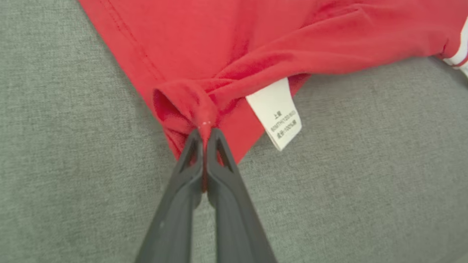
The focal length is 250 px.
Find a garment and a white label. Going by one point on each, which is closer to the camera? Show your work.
Garment: at (232, 14), depth ≈ 15.2 cm
White label: at (270, 101), depth ≈ 12.0 cm
Comparison: 12.0 < 15.2
Closer: white label
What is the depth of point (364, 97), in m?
0.166
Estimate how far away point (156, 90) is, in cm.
11.2
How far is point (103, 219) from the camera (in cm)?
10.8
